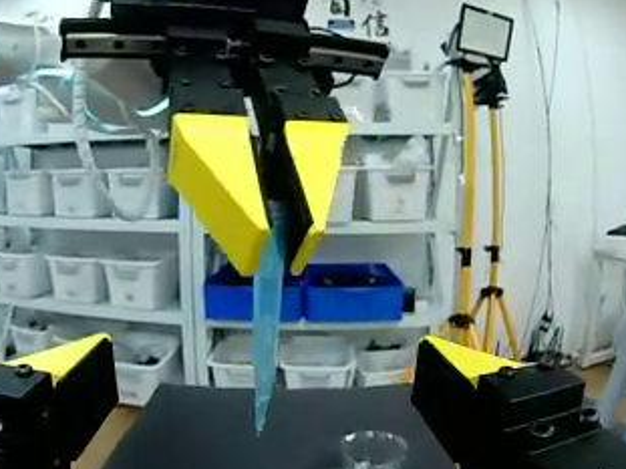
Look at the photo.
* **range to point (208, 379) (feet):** 6.0
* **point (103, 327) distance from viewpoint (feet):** 6.7
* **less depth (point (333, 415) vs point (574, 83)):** point (333, 415)
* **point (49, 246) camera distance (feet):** 7.4
